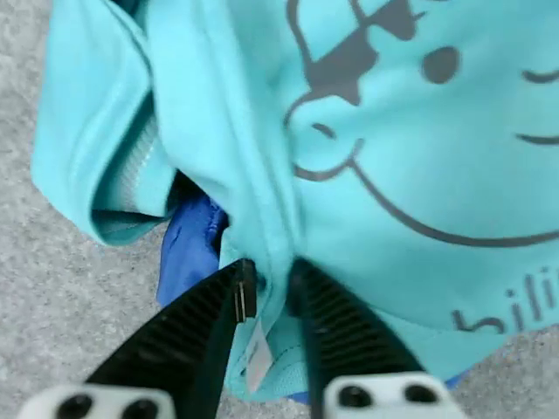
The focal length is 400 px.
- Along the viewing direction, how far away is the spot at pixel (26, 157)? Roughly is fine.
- It's roughly 7 in from the lens.
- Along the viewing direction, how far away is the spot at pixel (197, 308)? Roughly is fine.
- It's roughly 4 in from the lens.
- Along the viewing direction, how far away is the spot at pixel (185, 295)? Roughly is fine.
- It's roughly 4 in from the lens.
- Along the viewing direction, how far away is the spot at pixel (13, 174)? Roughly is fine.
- It's roughly 7 in from the lens.
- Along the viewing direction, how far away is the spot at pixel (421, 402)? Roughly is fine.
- It's roughly 3 in from the lens.
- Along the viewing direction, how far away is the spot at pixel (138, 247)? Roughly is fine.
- It's roughly 7 in from the lens.
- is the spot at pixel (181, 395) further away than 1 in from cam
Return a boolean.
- true
